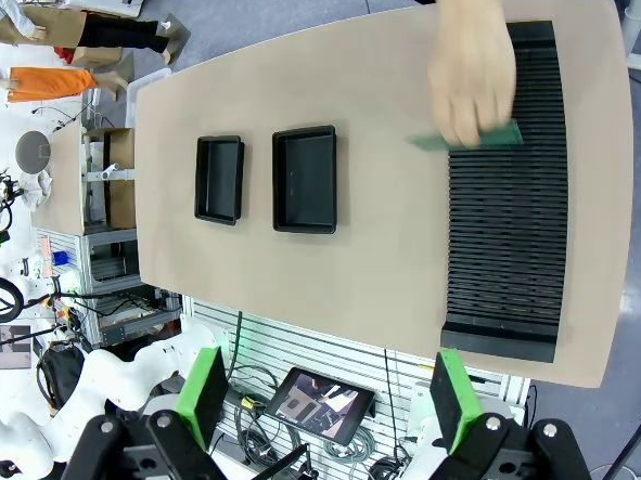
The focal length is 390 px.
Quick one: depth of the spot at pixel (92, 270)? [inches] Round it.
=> Roughly 91 inches.
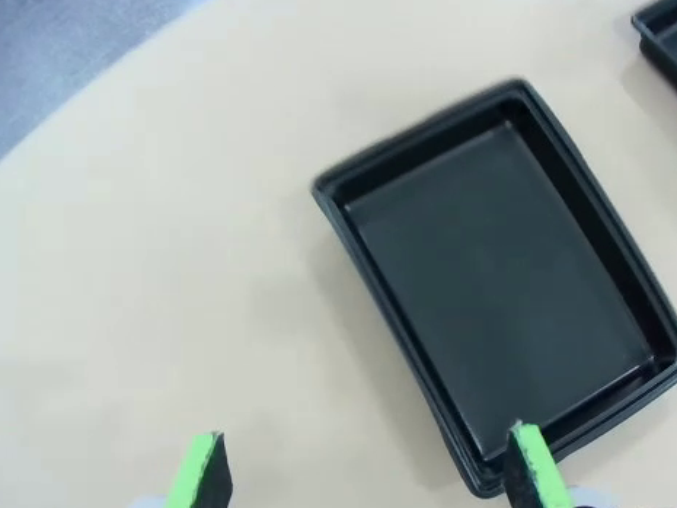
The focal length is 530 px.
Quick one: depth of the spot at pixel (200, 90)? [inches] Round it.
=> Roughly 14 inches.
